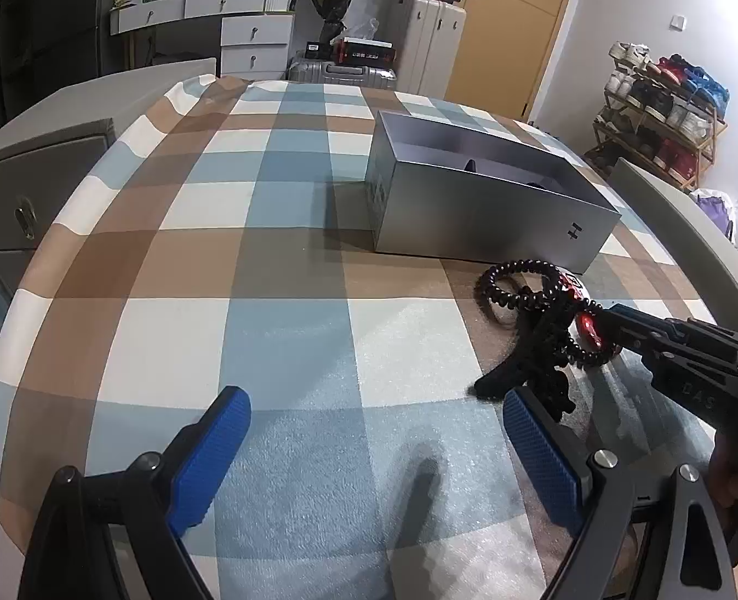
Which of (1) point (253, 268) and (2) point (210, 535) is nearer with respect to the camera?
(2) point (210, 535)

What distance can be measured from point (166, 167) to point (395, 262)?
0.230m

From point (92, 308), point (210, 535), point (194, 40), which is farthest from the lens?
point (194, 40)

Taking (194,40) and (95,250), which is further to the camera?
(194,40)

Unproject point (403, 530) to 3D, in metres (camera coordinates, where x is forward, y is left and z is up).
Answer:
(0.107, -0.013, -0.088)

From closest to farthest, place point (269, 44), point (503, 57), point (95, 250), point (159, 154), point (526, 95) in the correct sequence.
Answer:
point (95, 250), point (159, 154), point (269, 44), point (503, 57), point (526, 95)

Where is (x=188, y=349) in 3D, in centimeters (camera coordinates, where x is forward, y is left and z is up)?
(14.4, 8.6, -2.4)

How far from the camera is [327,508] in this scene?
0.359ft

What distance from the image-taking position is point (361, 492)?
116 millimetres

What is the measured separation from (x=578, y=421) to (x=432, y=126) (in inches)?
9.07

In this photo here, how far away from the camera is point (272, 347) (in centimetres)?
15.4

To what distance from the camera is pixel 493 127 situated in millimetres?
495

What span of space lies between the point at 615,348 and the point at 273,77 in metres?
1.744

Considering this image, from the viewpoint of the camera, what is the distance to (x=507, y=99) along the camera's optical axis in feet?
6.581

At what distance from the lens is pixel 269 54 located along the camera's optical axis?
1.251 metres

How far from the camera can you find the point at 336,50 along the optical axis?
3.857ft

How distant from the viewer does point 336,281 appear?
0.189m

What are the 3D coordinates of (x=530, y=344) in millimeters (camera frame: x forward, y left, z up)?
(163, -85, -24)

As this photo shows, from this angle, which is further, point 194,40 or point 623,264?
point 194,40

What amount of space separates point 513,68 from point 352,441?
8.537ft

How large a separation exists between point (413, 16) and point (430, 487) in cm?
175.5

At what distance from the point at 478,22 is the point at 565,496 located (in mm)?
2462

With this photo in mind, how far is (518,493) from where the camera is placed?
0.396 feet
